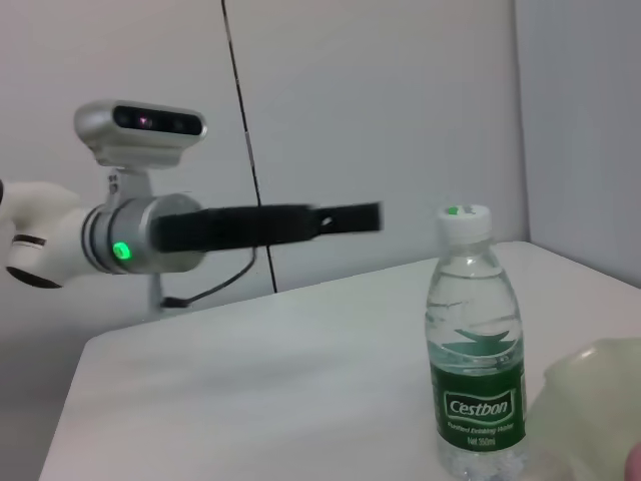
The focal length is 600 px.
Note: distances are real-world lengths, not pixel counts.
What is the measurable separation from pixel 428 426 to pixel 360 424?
5.3 cm

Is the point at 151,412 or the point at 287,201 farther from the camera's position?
the point at 287,201

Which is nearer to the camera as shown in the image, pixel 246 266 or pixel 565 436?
pixel 565 436

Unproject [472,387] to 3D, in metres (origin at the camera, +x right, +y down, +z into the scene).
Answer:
(0.088, 0.088, 0.369)

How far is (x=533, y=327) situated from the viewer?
0.60m

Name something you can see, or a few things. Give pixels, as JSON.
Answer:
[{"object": "clear bottle", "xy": [475, 346]}]

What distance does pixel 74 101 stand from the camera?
2.212ft

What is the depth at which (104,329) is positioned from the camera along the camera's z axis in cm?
75.1

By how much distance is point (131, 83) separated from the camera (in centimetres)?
68.5

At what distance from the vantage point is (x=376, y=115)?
768mm

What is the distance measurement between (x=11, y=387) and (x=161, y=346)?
8.26 inches

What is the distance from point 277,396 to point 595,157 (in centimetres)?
43.7

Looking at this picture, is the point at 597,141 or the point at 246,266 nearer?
the point at 597,141

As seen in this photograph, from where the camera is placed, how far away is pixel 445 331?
372 millimetres

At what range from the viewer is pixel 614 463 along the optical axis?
382 millimetres

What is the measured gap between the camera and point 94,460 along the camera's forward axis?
0.49 meters

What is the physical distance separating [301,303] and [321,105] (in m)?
0.24

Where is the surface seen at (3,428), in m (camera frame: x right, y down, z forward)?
(-0.395, 0.227, 0.746)
